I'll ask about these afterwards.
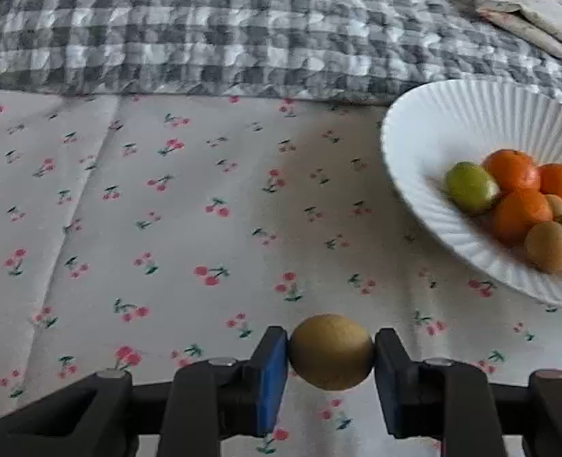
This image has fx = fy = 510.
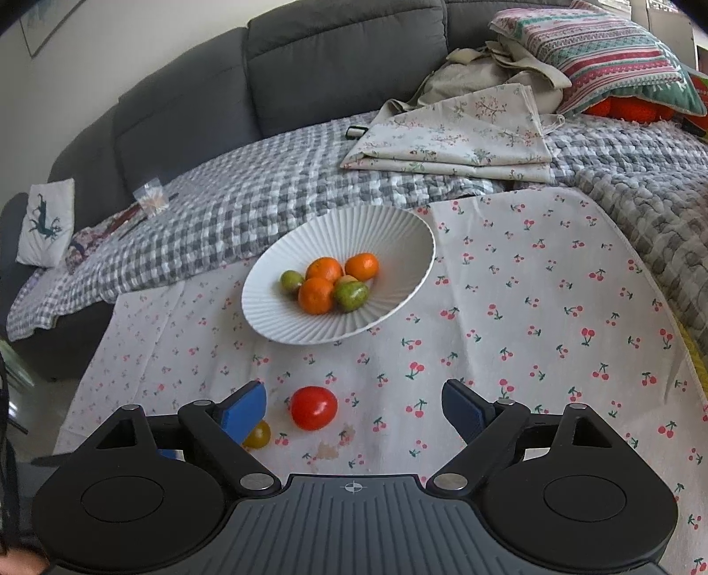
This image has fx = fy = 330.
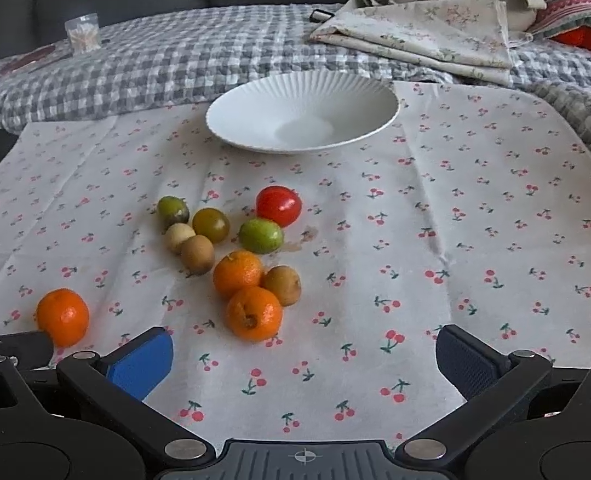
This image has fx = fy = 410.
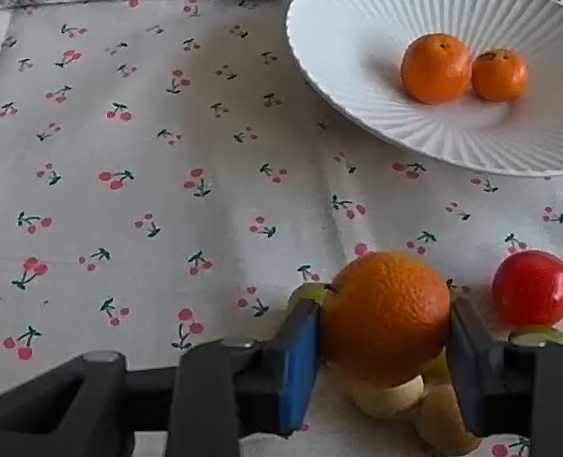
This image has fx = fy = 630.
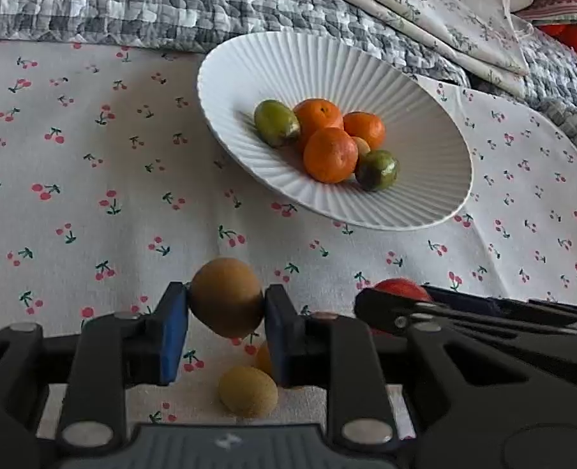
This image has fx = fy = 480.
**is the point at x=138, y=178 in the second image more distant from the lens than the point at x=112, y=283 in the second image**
Yes

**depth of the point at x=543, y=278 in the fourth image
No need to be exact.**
253 millimetres

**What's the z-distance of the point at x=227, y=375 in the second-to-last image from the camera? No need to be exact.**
94 millimetres

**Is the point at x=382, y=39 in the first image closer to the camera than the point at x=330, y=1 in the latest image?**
Yes

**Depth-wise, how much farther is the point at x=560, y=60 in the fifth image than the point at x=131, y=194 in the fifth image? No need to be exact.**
312 millimetres

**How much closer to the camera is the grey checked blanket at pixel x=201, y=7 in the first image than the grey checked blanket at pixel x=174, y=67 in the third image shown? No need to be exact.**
188 millimetres

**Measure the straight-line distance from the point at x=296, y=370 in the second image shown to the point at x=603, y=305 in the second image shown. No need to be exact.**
291 millimetres

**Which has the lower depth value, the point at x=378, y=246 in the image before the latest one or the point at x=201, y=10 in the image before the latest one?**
The point at x=378, y=246 in the image before the latest one

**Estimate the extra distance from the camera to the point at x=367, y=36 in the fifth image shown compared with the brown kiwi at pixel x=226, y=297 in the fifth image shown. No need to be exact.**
295 millimetres

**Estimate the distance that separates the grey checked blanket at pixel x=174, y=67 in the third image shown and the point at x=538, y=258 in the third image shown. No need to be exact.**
533 millimetres

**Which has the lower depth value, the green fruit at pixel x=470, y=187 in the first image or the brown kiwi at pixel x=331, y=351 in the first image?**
The brown kiwi

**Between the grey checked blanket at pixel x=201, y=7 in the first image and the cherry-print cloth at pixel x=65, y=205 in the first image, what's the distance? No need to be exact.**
186 millimetres

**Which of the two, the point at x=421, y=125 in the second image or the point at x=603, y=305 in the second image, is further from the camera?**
The point at x=421, y=125 in the second image

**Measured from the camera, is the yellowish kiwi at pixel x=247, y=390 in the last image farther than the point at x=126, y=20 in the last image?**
No

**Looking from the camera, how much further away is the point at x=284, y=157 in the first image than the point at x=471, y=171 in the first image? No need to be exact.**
48 millimetres

